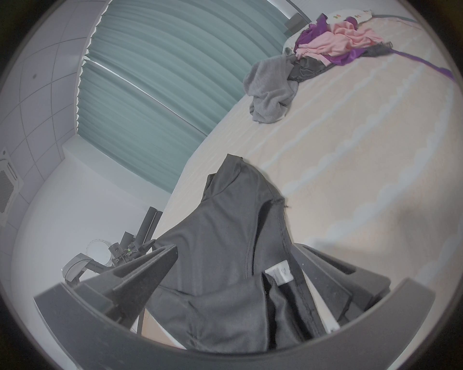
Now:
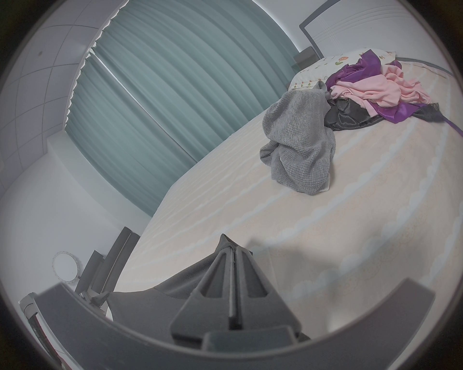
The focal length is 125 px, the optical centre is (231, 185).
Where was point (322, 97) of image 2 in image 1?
[282, 60]
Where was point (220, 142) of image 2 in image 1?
[225, 112]
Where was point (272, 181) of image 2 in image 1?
[255, 124]
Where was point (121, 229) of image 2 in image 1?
[147, 209]
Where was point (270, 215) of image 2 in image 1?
[252, 141]
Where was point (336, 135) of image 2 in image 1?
[300, 85]
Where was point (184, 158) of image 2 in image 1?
[195, 134]
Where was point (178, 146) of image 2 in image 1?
[188, 124]
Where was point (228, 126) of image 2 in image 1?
[230, 98]
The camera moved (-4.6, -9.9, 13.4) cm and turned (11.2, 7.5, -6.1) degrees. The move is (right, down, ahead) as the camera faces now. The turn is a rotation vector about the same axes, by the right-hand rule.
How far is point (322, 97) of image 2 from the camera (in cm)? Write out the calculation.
Match in image 1: (282, 60)
Lens distortion: too large to triangulate
Depth by eye ≈ 18.9 cm
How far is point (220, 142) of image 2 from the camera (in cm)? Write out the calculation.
Match in image 1: (225, 112)
Lens distortion: too large to triangulate
Depth by eye ≈ 142.0 cm
